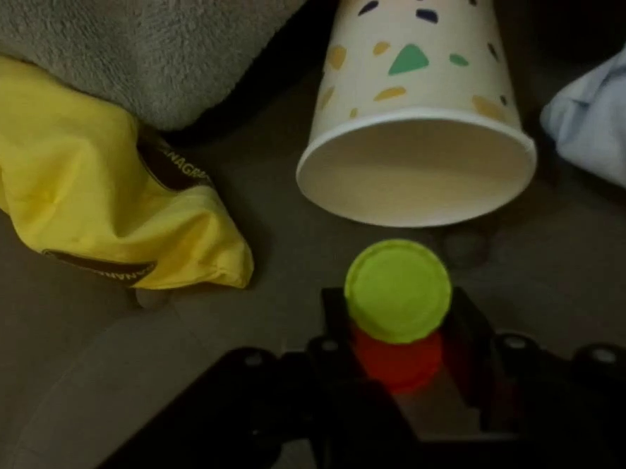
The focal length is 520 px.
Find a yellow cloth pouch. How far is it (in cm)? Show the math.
Location: (79, 162)
Edge pixels: (52, 254), (123, 109)
Apparent size = sqrt((123 - 52)^2 + (254 - 109)^2) = 161 px
Actual size ≈ 7.1 cm
Distance = focal length * actual size / apparent size = 520 * 7.1 / 161 = 22.9 cm
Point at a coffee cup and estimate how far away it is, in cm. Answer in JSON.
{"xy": [411, 78], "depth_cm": 17.8}
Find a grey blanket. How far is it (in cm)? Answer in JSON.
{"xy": [151, 41], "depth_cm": 20.8}
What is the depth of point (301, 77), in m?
0.280
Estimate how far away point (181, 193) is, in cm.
23.9
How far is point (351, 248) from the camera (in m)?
0.246
